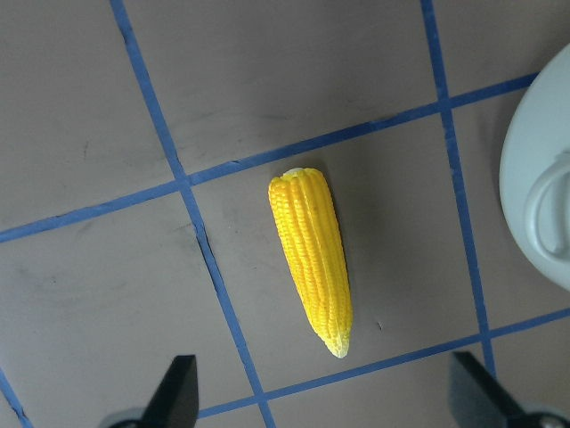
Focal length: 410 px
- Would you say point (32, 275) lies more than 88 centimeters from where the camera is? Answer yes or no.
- No.
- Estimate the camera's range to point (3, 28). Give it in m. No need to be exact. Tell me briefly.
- The range from the camera to point (3, 28) is 0.33 meters.
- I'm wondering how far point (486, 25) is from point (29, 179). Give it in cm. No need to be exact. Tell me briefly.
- Point (486, 25) lies at a distance from point (29, 179) of about 41 centimeters.
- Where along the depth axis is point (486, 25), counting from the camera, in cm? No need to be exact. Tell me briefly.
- Point (486, 25) has a depth from the camera of 34 centimeters.
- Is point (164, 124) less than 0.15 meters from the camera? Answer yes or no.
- No.
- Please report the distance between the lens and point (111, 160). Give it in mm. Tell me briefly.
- In this image, the depth of point (111, 160) is roughly 359 millimeters.
